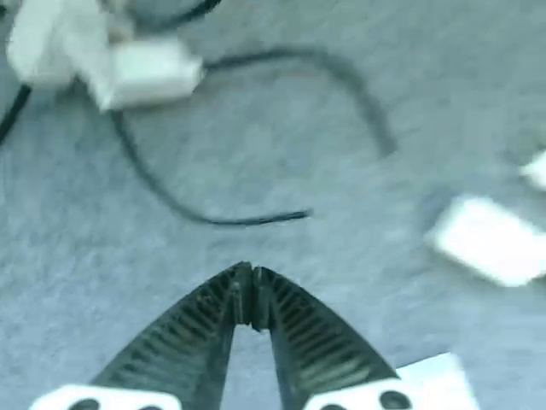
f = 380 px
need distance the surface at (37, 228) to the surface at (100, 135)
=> 2.9 inches
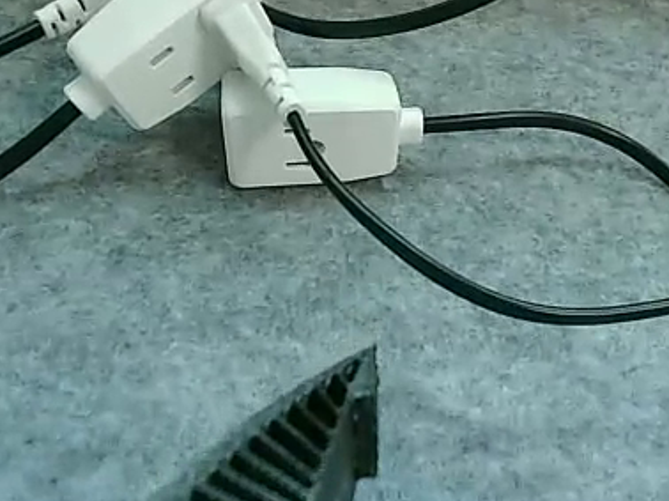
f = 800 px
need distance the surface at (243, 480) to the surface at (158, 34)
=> 5.3 inches
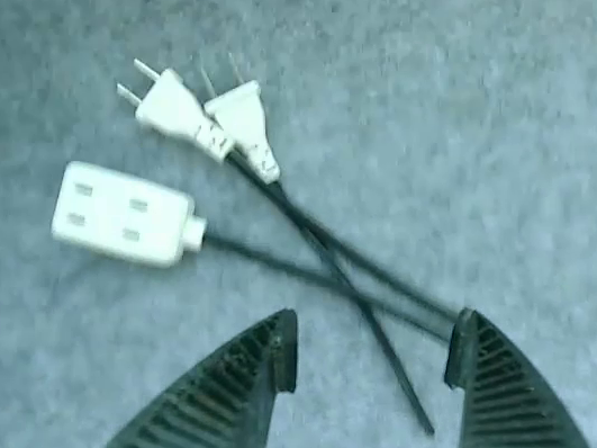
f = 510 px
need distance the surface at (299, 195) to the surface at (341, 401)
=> 3.8 inches
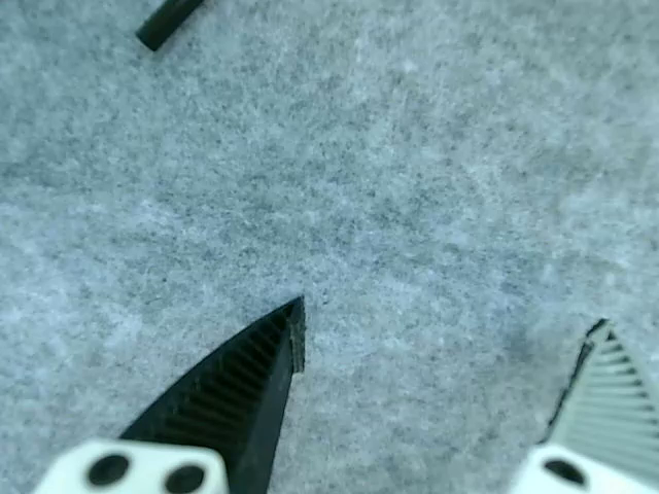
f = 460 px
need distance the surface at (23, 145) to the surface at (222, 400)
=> 3.0 inches
